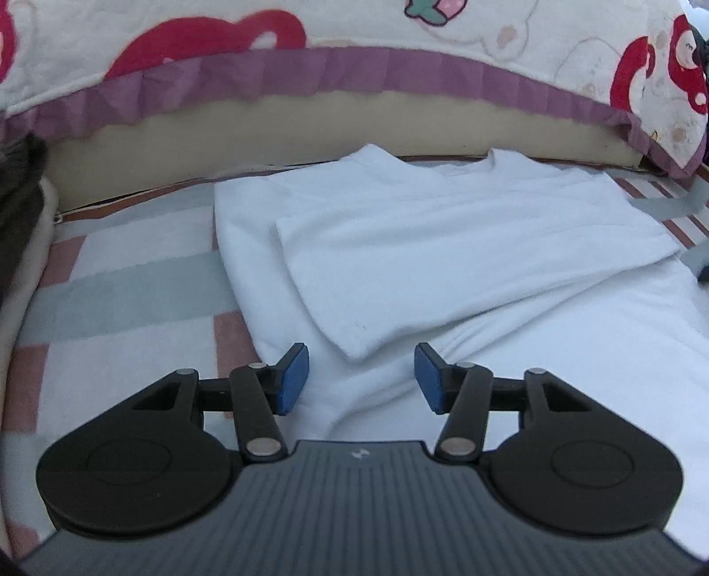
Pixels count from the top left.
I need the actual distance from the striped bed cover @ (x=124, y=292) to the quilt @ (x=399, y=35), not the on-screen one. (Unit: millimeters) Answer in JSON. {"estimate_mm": 338}
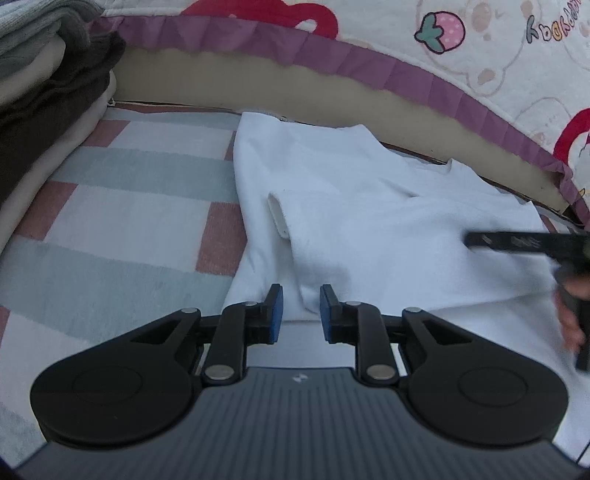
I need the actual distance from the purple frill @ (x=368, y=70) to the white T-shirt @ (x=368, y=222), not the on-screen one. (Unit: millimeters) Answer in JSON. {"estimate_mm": 224}
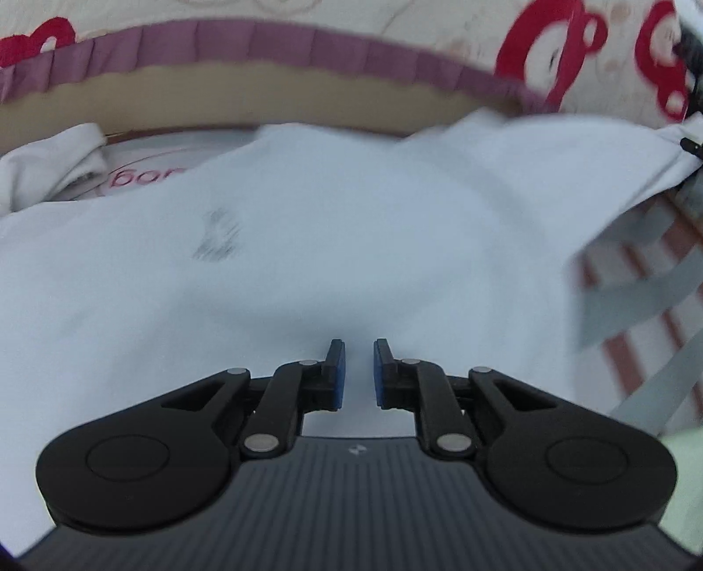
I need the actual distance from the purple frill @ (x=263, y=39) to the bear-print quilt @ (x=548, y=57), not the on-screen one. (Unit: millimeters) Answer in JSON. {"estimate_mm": 347}
